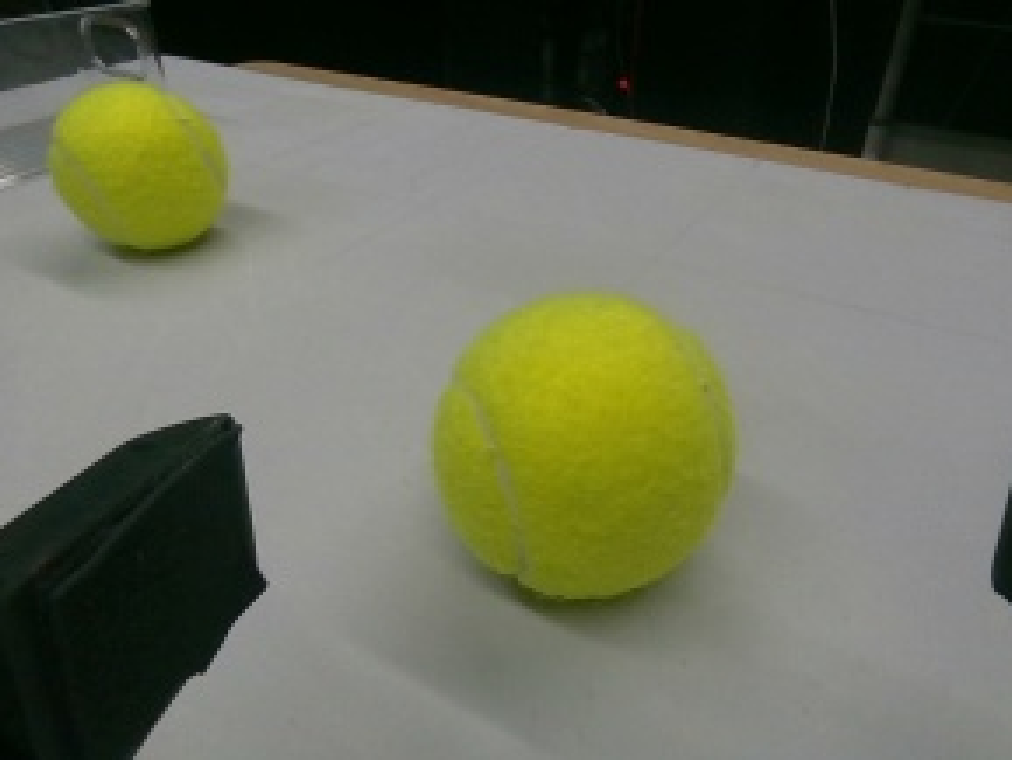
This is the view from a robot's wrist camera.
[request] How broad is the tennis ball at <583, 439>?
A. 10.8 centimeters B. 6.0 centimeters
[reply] B. 6.0 centimeters
